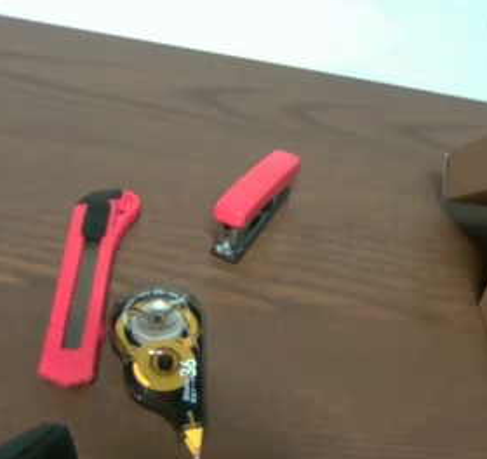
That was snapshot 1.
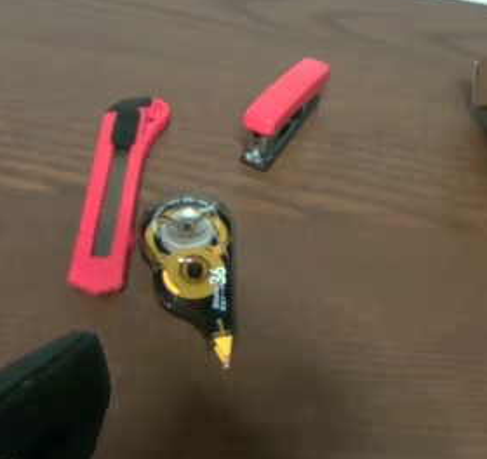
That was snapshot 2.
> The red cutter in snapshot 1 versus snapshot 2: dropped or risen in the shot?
dropped
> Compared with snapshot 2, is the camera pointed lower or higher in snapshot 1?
higher
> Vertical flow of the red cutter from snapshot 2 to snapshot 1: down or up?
down
